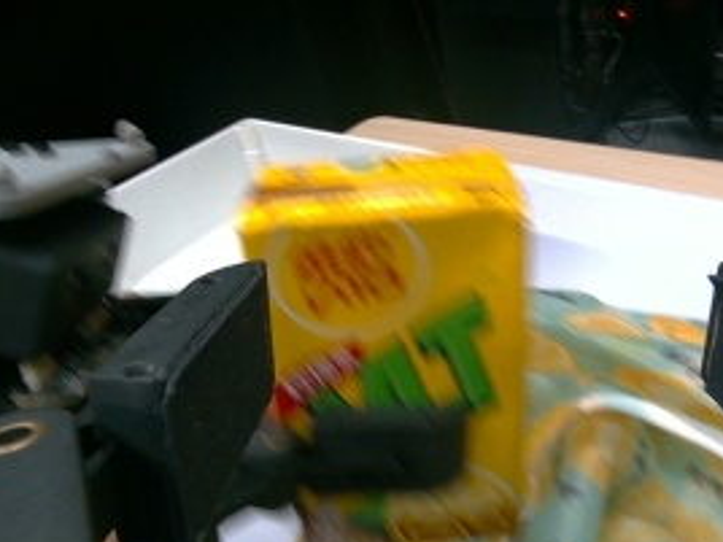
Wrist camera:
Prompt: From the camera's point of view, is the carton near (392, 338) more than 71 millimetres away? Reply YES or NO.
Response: YES

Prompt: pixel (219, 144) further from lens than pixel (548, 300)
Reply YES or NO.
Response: YES

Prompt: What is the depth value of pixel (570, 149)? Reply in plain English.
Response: Relative to the camera, pixel (570, 149) sits at a depth of 544 millimetres.

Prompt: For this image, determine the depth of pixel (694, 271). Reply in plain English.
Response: From where the picture was taken, pixel (694, 271) is about 350 millimetres away.

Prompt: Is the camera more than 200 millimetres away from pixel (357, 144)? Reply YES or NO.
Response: YES

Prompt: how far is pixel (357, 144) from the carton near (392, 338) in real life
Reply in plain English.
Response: The estimated distance from pixel (357, 144) to the carton near (392, 338) is 325 millimetres.

